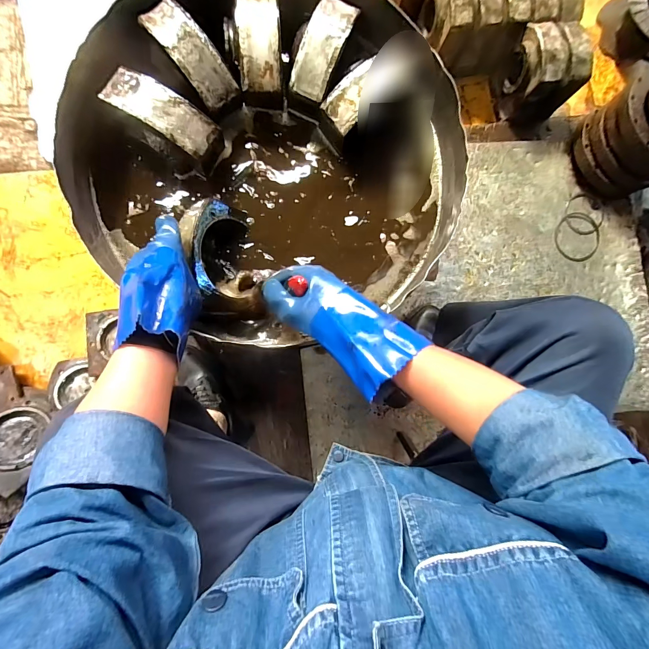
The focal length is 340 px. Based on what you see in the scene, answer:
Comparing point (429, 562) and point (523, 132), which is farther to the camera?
point (523, 132)

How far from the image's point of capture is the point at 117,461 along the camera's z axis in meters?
0.284

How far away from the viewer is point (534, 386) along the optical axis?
39.9 centimetres

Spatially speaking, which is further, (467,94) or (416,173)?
(467,94)

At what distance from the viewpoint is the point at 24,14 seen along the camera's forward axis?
35.37 inches

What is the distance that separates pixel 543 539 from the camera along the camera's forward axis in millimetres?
208

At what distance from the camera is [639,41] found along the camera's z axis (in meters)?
1.044

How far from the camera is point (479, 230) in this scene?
0.936 meters

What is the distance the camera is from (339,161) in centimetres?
57.6

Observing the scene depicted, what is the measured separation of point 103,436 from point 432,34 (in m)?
1.146

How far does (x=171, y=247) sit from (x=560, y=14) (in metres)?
1.178

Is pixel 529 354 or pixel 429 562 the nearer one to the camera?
pixel 429 562

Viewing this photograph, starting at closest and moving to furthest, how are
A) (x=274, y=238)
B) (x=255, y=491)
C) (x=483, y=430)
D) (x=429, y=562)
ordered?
(x=429, y=562) < (x=483, y=430) < (x=255, y=491) < (x=274, y=238)

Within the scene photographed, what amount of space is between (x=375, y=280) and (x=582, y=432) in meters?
0.367

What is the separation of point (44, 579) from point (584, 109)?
151.7 centimetres

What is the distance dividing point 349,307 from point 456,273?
637mm

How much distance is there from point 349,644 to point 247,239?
0.502 meters

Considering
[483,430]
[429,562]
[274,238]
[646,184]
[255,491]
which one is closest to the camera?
[429,562]

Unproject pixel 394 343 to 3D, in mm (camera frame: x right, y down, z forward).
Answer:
(73, 20, 353)

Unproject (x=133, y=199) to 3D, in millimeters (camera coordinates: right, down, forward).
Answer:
(-302, -197, 531)

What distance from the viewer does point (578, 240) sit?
967mm

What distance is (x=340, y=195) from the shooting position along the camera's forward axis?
0.574 metres

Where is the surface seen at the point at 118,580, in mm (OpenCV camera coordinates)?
(-142, 176, 231)
